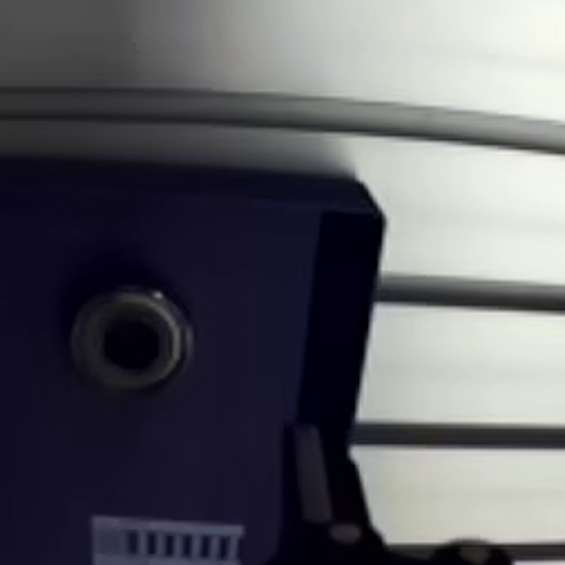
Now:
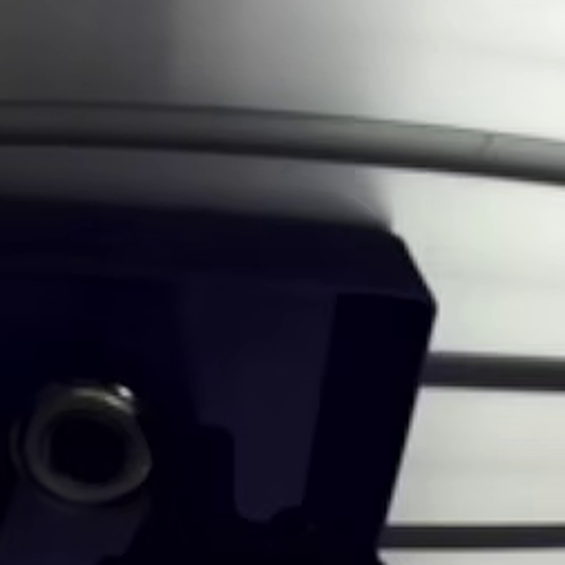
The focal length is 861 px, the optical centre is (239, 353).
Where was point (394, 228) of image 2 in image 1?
[359, 178]
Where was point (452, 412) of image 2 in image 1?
[414, 325]
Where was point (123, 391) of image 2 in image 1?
[158, 296]
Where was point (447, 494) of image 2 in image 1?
[418, 396]
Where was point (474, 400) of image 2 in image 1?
[431, 316]
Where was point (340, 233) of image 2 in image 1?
[318, 181]
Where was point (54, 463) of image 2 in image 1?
[105, 355]
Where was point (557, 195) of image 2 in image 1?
[482, 153]
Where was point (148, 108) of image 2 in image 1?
[184, 94]
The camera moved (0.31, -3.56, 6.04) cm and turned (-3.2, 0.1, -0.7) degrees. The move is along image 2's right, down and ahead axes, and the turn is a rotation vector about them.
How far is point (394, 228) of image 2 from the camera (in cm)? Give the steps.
Same point in image 1: (359, 178)
Lens distortion: small
Corrected for the turn = (359, 178) rotated by (3.2, -0.1, 0.7) degrees = (361, 129)
Shift in y = 129 - 228 = -99 px
Pixels from centre = 129 - 353 = -224 px
Depth = (focal length × move down - pixels from centre × move ahead) / shift = (861 × (-3.56) - (-224) × 6.04) / (-99) = (-3065.16 - (-1352.96)) / (-99) = -1712.2 / (-99) = 17.3 cm
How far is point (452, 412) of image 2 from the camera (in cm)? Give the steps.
Same point in image 1: (414, 325)
Lens distortion: small
Corrected for the turn = (414, 325) rotated by (3.2, -0.1, 0.7) degrees = (414, 279)
Shift in y = 279 - 412 = -133 px
Pixels from centre = 279 - 353 = -74 px
Depth = (focal length × move down - pixels from centre × move ahead) / shift = (861 × (-3.56) - (-74) × 6.04) / (-133) = (-3065.16 - (-446.96)) / (-133) = -2618.2 / (-133) = 19.7 cm
